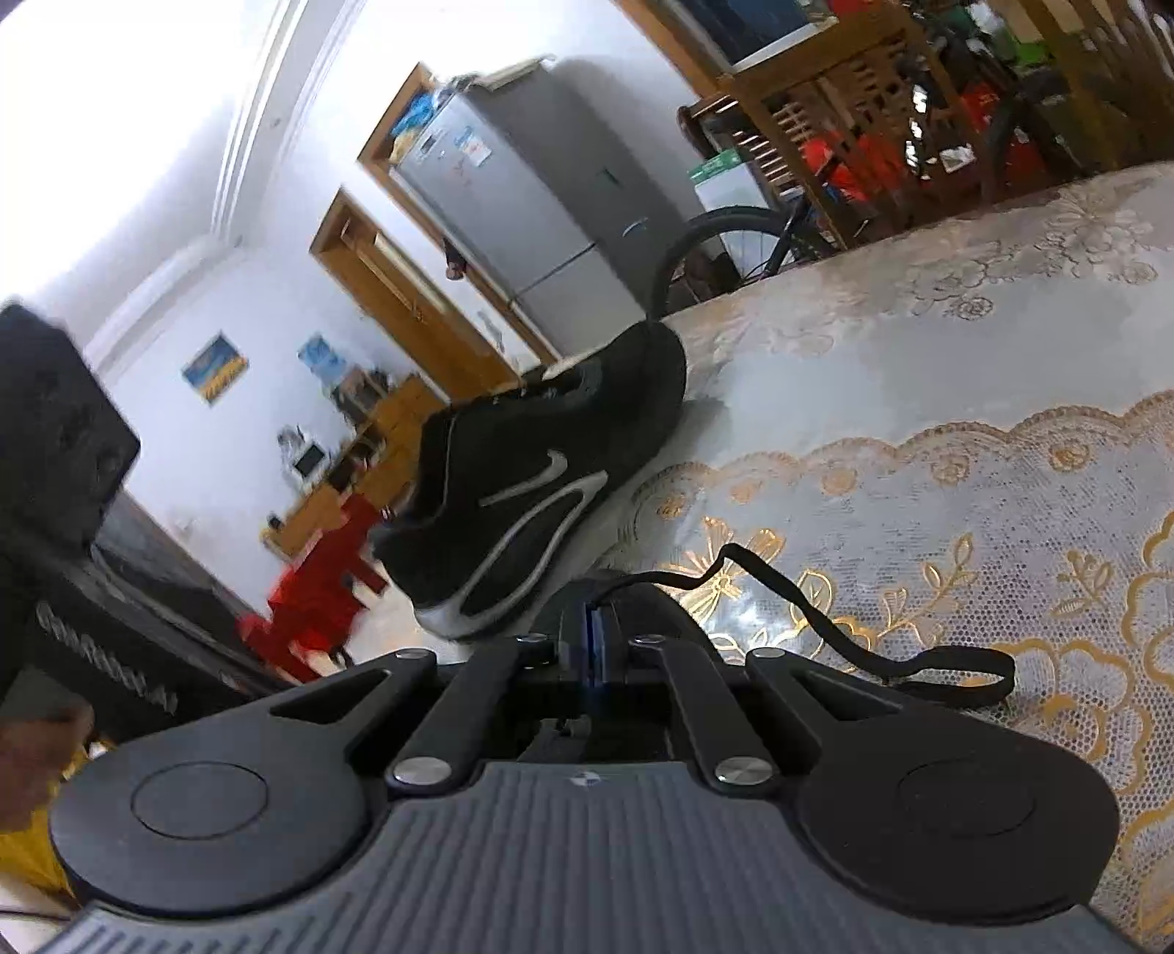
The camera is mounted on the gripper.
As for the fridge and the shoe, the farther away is the fridge.
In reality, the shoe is 5 inches wide.
